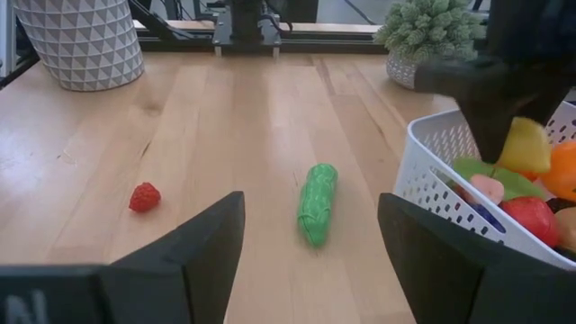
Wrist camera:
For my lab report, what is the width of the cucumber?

I'd estimate 2.9 centimeters.

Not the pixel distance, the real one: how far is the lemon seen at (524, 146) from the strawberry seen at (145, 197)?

That's roughly 32.6 centimeters.

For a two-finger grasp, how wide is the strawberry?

The strawberry: about 2.8 centimeters.

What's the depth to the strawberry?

26.1 centimeters.

